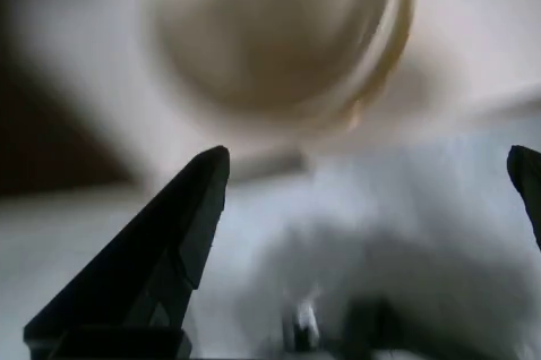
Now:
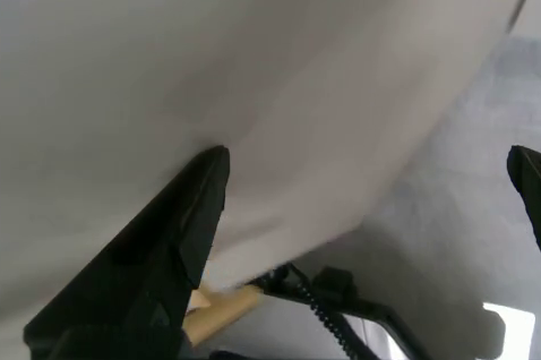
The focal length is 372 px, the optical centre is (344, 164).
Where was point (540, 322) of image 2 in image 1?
out of view
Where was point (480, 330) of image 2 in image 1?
out of view
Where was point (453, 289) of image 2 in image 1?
out of view
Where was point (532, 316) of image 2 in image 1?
out of view
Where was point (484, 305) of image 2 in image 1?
out of view
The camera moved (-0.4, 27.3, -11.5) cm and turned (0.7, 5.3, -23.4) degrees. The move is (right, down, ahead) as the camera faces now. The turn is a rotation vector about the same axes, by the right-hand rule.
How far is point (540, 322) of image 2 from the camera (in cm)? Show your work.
In image 1: out of view, so can't triangulate
Estimated depth ≈ 65.1 cm
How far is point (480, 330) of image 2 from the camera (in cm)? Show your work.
In image 1: out of view, so can't triangulate
Estimated depth ≈ 67.9 cm
